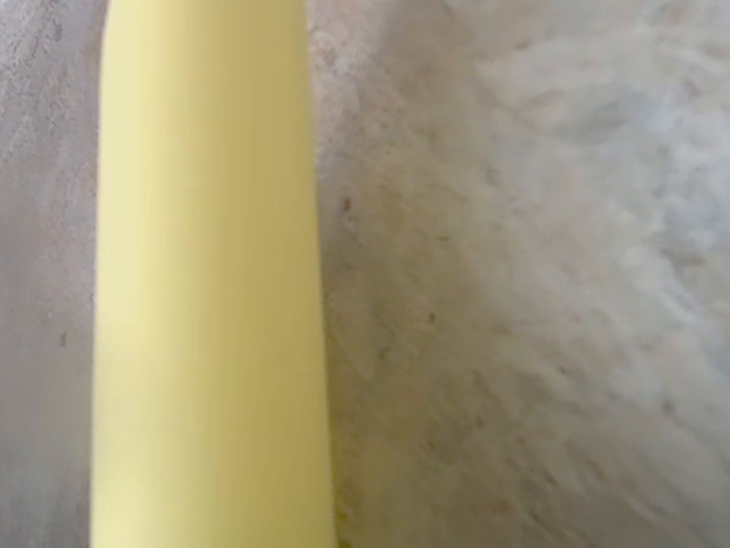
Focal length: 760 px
Q: Let me know the depth of the point at (x=608, y=246). Use mm. No need to be exact.
A: 81 millimetres
Q: Nearer to camera: the point at (x=429, y=430), or the point at (x=706, y=453)?
A: the point at (x=706, y=453)
Q: Where along the depth axis is the point at (x=466, y=181), counting from the camera? Use mm. No need to be exact.
A: 94 millimetres
